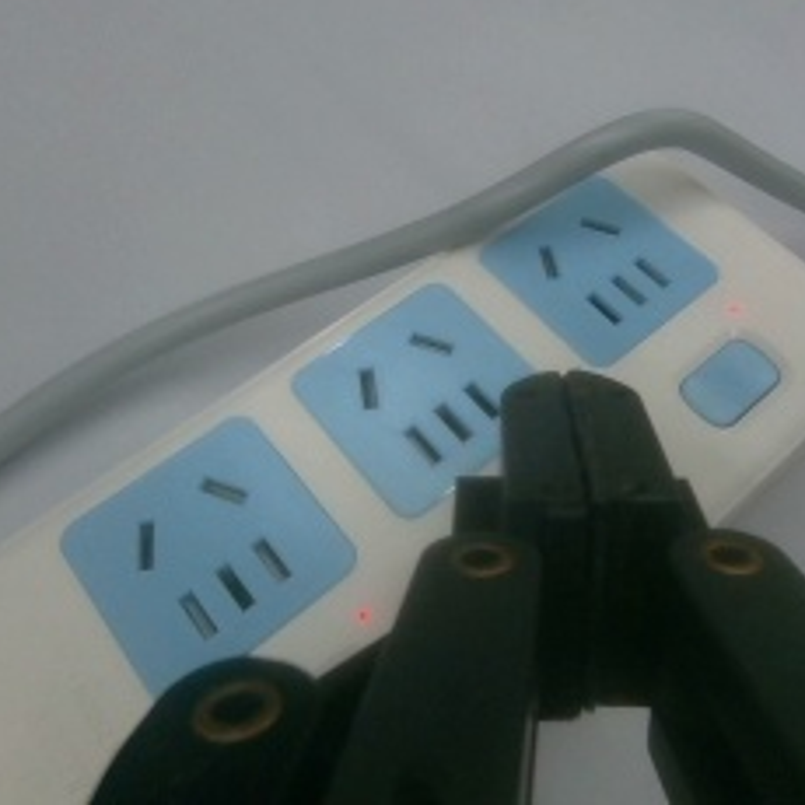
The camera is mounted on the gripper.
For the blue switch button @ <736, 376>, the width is 1 cm.
